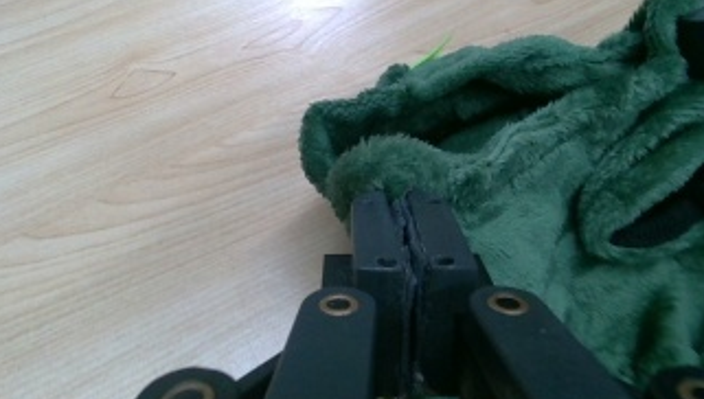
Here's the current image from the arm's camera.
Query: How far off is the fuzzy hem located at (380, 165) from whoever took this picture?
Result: ~11.4 cm.
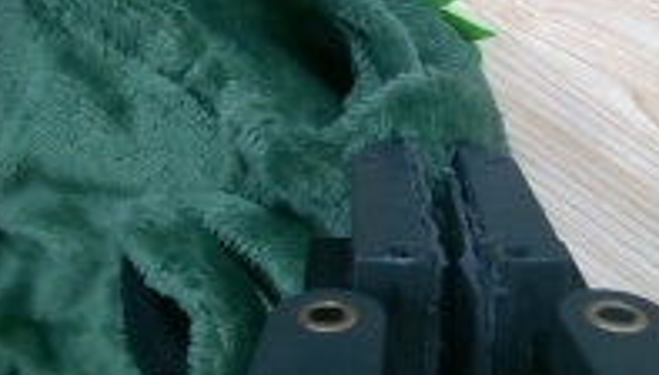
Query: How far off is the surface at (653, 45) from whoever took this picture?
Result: ~21.0 cm.
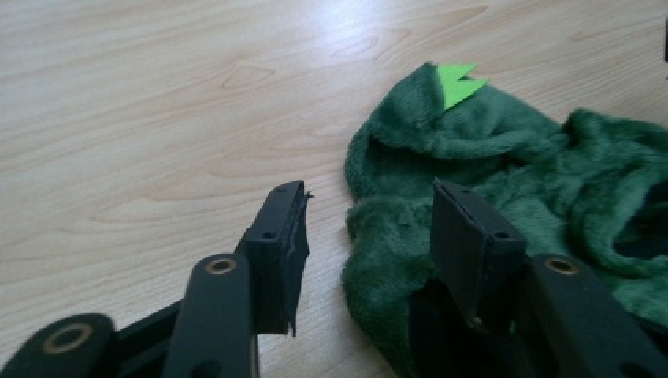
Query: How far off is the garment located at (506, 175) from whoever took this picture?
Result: ~16.1 cm.
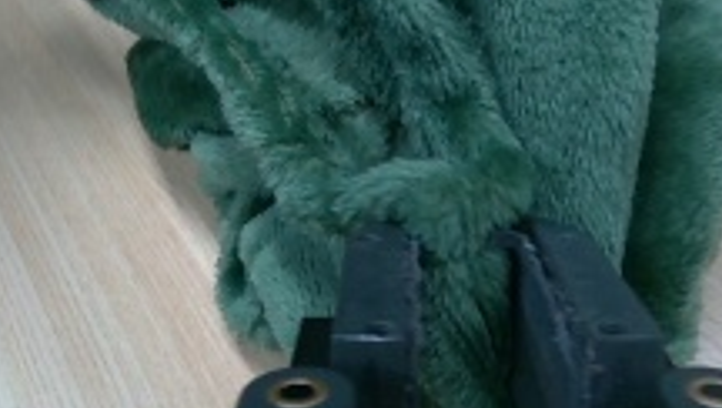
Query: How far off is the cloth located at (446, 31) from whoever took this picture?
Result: ~12.7 cm.
